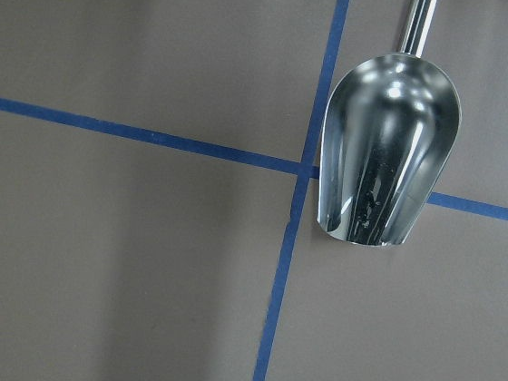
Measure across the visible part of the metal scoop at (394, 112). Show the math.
Real size ~ 17.8 cm
Opposite edges: (346, 240), (435, 6)
Apparent size = sqrt((435 - 346)**2 + (240 - 6)**2) = 250 px
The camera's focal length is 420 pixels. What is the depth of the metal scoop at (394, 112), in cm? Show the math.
Distance from the camera = focal length * real size / apparent size = 420 * 17.8 / 250 = 29.9 cm
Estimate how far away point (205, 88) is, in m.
0.334
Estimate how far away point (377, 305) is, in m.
0.338
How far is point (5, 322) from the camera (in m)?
0.334
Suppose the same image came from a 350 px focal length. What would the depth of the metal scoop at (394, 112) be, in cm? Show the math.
Distance from the camera = focal length * real size / apparent size = 350 * 17.8 / 250 = 24.9 cm
